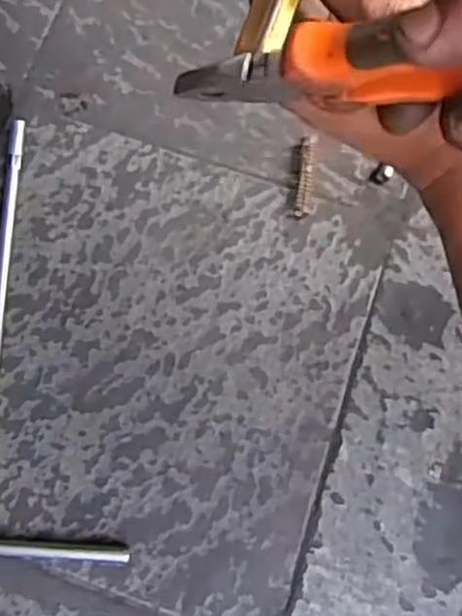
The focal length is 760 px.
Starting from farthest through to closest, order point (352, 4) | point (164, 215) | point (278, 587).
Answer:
point (164, 215) > point (278, 587) > point (352, 4)

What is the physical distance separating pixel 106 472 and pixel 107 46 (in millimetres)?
320

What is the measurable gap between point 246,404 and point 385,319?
0.112 m

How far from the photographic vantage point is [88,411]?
0.497 m

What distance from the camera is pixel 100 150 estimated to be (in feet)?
1.797

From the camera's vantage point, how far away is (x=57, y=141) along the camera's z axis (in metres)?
0.547

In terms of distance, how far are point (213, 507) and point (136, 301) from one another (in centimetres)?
14.5

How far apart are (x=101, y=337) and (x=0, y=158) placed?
6.15 inches

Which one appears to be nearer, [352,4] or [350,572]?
[352,4]

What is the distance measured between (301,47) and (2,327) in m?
0.316

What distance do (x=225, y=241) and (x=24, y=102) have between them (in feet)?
0.615

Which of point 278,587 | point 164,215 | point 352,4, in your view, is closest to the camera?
point 352,4

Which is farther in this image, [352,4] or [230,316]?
[230,316]

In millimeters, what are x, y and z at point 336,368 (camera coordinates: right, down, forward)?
(70, 40, 516)

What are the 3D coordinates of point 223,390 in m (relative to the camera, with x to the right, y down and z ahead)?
(-0.006, 0.055, 0.506)

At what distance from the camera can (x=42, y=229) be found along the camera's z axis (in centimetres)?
52.8

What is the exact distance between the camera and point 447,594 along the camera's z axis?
0.480 meters

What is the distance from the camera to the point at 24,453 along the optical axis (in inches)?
19.11

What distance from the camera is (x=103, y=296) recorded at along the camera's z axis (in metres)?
0.517

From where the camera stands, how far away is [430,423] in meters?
0.508

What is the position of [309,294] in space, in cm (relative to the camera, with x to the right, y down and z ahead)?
(5.3, -1.0, 52.8)

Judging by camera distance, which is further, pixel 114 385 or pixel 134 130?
pixel 134 130

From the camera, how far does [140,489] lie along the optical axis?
1.587 ft
